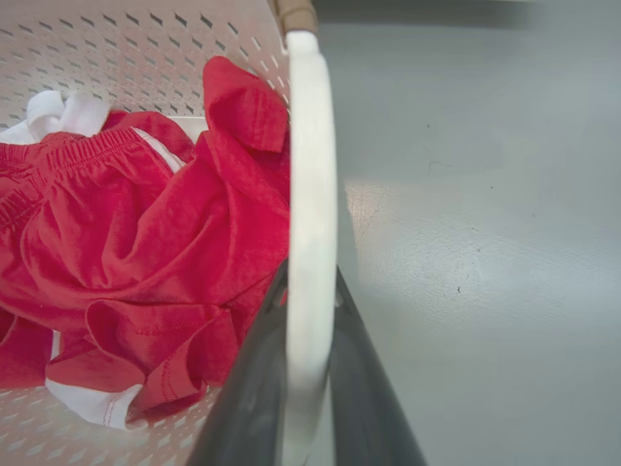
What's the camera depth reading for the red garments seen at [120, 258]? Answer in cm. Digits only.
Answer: 17.3
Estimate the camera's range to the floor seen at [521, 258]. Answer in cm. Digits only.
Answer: 21.5
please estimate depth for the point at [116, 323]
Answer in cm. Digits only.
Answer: 17.8
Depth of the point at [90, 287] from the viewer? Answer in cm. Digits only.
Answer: 17.9
